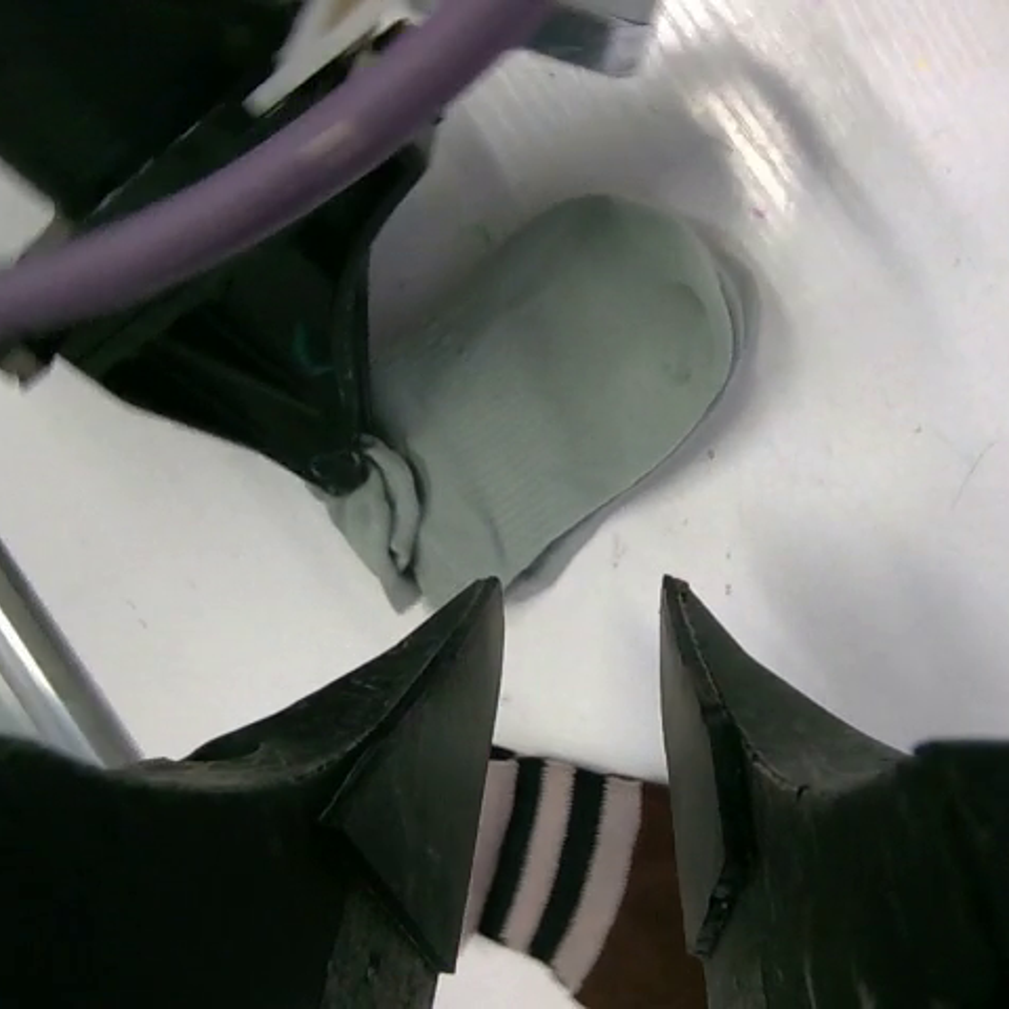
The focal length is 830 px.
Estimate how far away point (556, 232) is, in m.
0.23
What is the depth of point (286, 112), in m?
0.14
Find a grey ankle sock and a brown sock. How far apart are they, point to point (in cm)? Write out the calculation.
Grey ankle sock: pixel (583, 347), depth ≈ 24.0 cm
Brown sock: pixel (574, 888), depth ≈ 25.7 cm
Offset across the image ≈ 16.6 cm
Depth offset = 25.7 - 24.0 = 1.7 cm
Straight-line distance = sqrt(offset across the image^2 + depth offset^2) = sqrt(16.6^2 + 1.7^2) = 16.7 cm
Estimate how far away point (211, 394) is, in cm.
21.5
